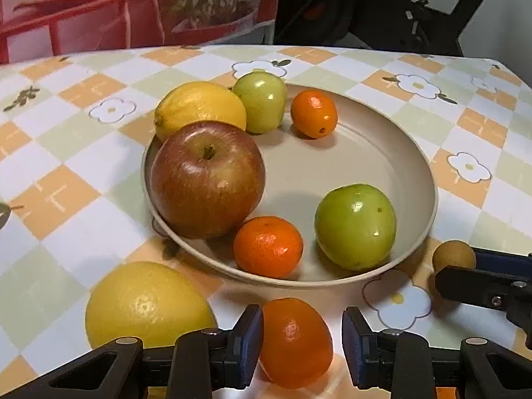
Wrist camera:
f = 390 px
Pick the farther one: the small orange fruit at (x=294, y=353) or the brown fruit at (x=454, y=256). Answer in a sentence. Of the small orange fruit at (x=294, y=353) and the brown fruit at (x=454, y=256), the one farther from the camera is the brown fruit.
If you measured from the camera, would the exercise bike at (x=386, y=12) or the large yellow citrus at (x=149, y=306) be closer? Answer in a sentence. Checking the exercise bike at (x=386, y=12) against the large yellow citrus at (x=149, y=306), the one with less depth is the large yellow citrus.
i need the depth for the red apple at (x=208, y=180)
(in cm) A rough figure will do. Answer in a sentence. The distance from the camera to the red apple at (x=208, y=180) is 19 cm.
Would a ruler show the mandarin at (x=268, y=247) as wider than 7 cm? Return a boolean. False
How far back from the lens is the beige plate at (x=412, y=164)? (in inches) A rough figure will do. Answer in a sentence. The beige plate at (x=412, y=164) lies at roughly 11 in from the camera.
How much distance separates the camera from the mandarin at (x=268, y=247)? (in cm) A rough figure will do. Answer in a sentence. The estimated depth of the mandarin at (x=268, y=247) from the camera is 20 cm.
